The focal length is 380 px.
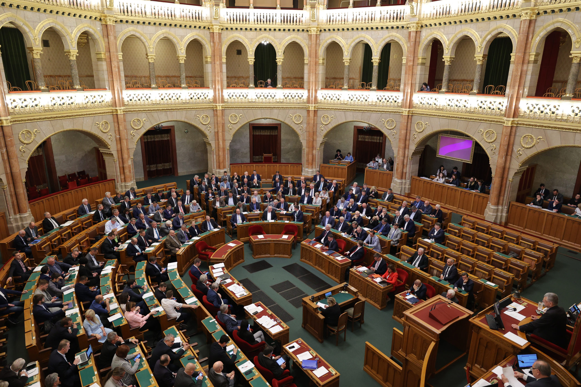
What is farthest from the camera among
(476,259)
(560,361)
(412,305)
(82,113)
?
(82,113)

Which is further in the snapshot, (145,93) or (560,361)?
(145,93)

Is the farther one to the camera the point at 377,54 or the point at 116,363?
the point at 377,54

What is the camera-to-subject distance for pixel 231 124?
70.0 feet

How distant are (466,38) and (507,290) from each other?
1374 cm

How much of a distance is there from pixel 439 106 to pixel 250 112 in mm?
9903

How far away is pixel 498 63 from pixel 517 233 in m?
9.21

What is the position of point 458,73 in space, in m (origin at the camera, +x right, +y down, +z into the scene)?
(8.97, -6.41, 20.30)

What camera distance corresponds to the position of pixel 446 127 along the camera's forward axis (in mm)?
17734

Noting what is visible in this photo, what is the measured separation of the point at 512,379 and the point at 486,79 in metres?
16.8

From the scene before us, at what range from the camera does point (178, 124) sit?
77.7ft

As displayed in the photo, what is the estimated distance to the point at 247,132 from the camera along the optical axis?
985 inches

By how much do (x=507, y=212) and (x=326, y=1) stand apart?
13.7 m

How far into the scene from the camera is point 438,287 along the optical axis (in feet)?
34.8

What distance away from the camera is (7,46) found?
16469mm

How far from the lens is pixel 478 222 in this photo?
47.8ft

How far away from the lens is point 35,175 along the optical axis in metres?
17.9

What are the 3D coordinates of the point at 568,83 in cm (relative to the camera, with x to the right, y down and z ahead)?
(1036, -409, 1412)

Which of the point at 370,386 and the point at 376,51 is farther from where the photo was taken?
the point at 376,51

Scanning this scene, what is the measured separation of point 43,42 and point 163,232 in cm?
1194

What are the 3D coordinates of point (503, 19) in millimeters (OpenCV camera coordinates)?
(8544, -6968, 15188)

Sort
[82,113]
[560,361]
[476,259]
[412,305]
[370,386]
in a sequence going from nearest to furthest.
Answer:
[560,361] → [370,386] → [412,305] → [476,259] → [82,113]

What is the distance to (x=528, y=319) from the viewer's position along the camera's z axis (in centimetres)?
766
